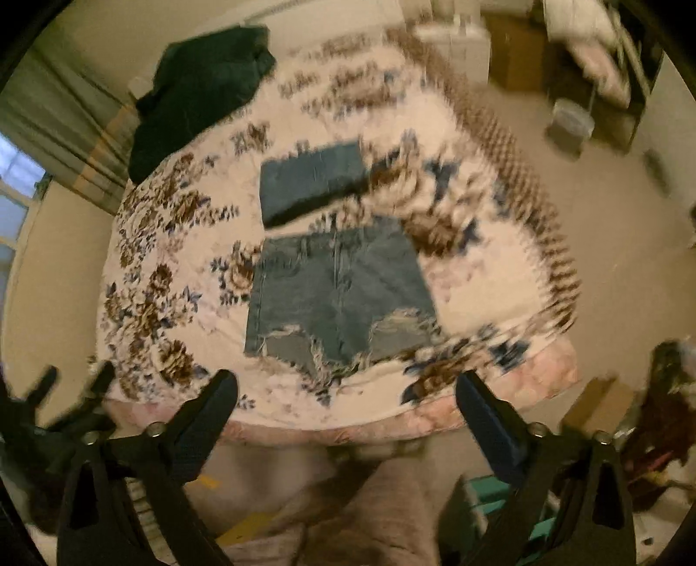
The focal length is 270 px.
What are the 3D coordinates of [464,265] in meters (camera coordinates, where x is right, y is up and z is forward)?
(0.267, 0.065, 0.557)

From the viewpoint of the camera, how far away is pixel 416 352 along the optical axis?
1.814ft

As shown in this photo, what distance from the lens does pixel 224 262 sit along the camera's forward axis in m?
0.737

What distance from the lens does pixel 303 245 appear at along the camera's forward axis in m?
0.673

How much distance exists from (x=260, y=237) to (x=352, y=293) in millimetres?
324

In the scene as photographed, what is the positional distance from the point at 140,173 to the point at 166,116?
0.339 metres

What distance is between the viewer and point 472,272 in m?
0.548

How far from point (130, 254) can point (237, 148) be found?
0.675 metres

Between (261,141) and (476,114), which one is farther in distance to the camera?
(261,141)

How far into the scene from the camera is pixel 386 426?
557mm

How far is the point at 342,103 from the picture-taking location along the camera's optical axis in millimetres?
810

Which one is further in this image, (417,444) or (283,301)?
(417,444)

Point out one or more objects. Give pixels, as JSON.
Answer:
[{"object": "nightstand", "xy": [453, 38]}]

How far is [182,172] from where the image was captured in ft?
3.144

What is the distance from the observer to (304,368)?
0.601 meters

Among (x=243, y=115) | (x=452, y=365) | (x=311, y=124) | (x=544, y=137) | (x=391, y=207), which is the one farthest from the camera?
(x=544, y=137)

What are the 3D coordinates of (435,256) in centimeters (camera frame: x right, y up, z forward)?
(20.4, 8.6, 57.9)

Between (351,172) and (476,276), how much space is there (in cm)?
42.0
